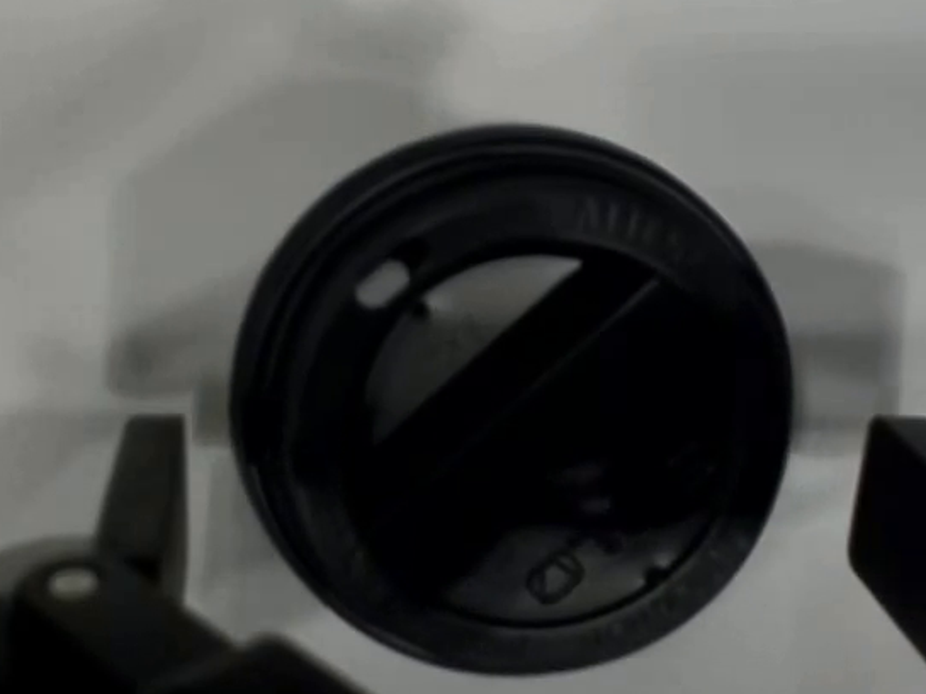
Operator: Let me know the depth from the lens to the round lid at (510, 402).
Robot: It's about 6.2 inches away.
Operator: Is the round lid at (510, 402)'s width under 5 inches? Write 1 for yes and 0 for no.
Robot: 1
